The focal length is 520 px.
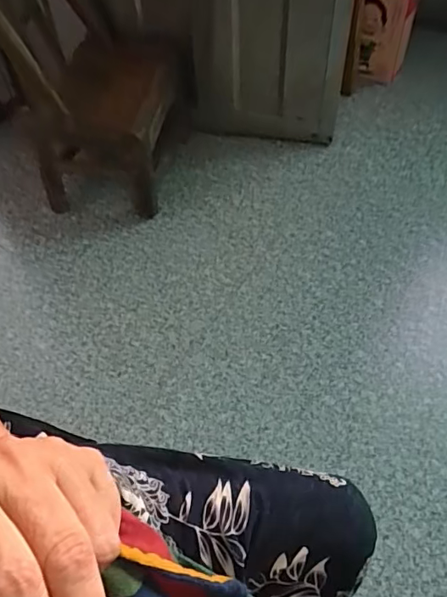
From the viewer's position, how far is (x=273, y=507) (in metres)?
0.406

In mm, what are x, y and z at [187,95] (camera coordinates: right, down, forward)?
(-77, -436, 1297)

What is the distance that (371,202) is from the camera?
128.3cm

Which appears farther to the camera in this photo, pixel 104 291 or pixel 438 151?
pixel 438 151

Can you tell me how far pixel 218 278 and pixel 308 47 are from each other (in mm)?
550

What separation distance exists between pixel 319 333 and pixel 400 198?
461 millimetres

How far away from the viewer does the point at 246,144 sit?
4.534 ft

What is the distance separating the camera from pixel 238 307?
1066 millimetres

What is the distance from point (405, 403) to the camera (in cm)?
92.7

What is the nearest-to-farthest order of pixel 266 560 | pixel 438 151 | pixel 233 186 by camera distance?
pixel 266 560
pixel 233 186
pixel 438 151

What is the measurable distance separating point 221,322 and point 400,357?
0.358 m

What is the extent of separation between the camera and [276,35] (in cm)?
123.3

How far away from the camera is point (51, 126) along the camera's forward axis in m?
1.076

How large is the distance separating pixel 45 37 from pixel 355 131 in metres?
0.750

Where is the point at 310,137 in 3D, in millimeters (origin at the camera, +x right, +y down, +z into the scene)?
(221, -379, 1398)

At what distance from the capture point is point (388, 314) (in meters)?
1.065

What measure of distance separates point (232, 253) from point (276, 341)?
242 millimetres

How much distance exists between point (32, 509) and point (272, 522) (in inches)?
11.22

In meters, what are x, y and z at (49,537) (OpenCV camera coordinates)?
(-0.055, 0.075, 0.152)

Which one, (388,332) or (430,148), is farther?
(430,148)

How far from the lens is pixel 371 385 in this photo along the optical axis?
952mm

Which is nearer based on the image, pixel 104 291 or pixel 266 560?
pixel 266 560

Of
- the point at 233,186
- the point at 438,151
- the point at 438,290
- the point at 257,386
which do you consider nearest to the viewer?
the point at 257,386
